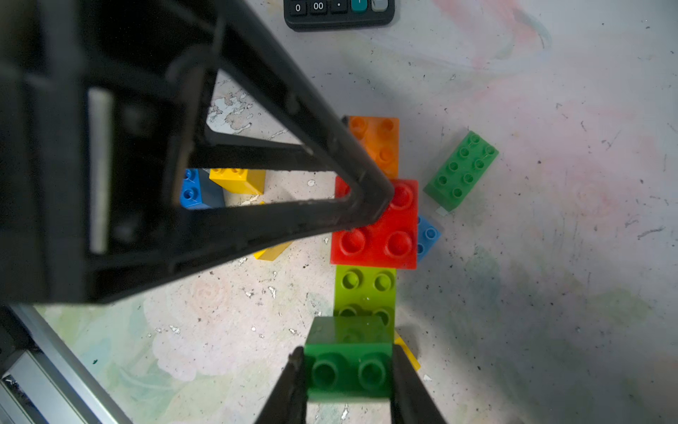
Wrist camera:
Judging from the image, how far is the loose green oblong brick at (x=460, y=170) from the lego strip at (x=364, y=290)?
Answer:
15.9cm
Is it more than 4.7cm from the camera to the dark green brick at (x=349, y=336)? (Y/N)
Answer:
Y
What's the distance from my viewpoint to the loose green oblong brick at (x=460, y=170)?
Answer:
21.7cm
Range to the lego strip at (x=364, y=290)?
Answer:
11.3cm
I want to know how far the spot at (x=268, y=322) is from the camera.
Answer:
21.5cm
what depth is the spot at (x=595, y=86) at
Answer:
25.2cm
